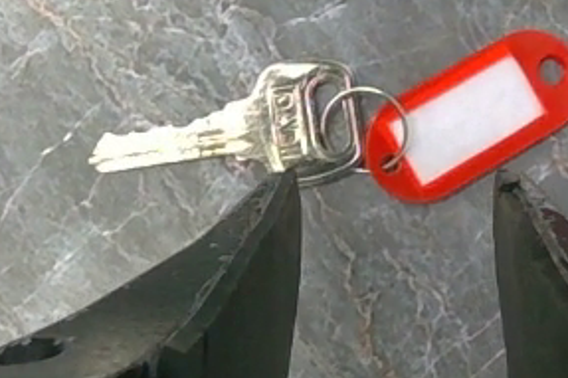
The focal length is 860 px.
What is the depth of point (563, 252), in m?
0.105
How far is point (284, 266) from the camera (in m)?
0.120
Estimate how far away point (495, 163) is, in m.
0.175
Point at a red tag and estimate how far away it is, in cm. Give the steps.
Location: (499, 99)
Edge pixels: (448, 70), (500, 163)
Span in pixels = sqrt((500 - 448)^2 + (163 - 70)^2) = 107 px
Real span: about 2.2 cm
Depth = focal length * real span / span in pixels = 860 * 2.2 / 107 = 17.7 cm
